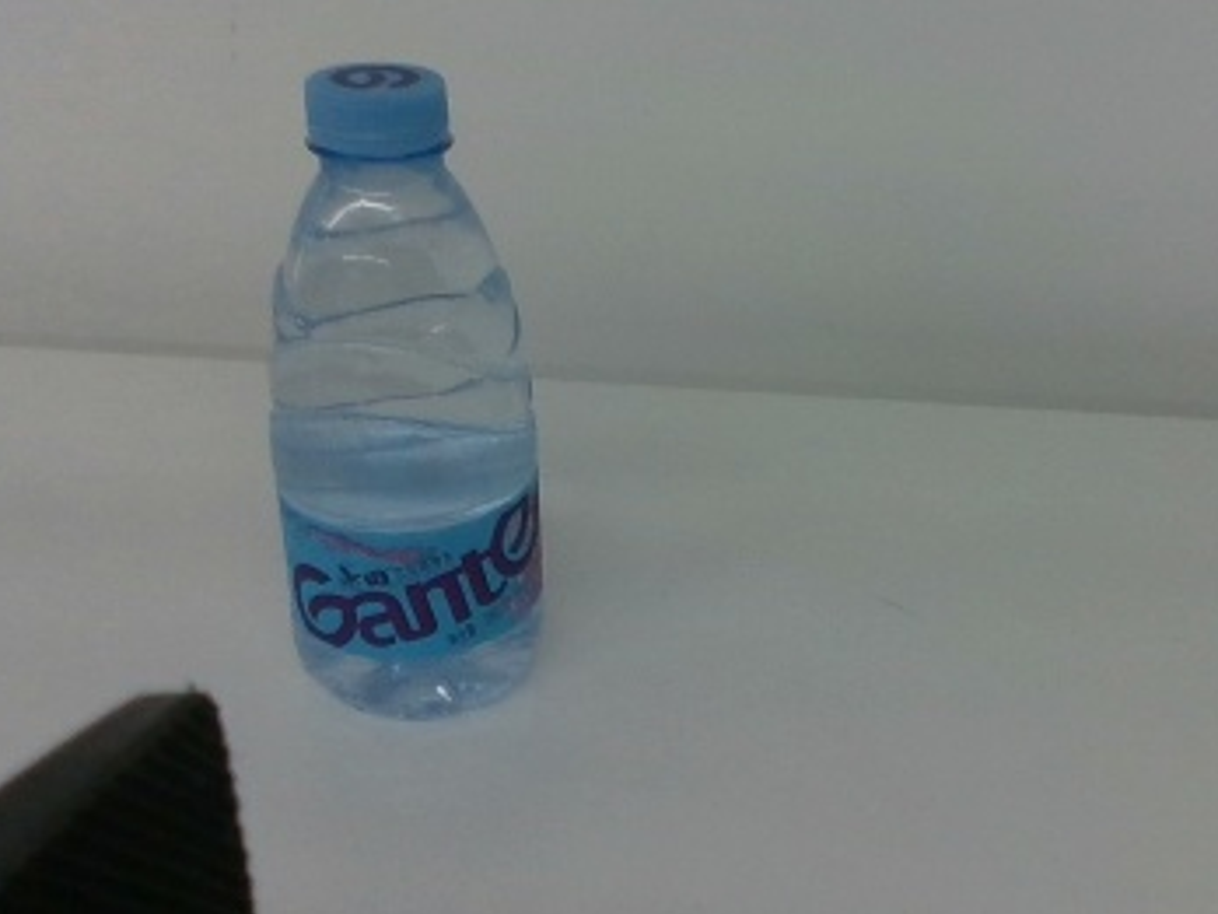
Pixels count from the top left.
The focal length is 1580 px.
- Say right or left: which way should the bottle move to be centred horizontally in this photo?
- Right
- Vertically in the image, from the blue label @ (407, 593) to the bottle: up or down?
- Up
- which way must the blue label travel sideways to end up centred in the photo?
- Right
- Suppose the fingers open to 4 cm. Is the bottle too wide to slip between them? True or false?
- True
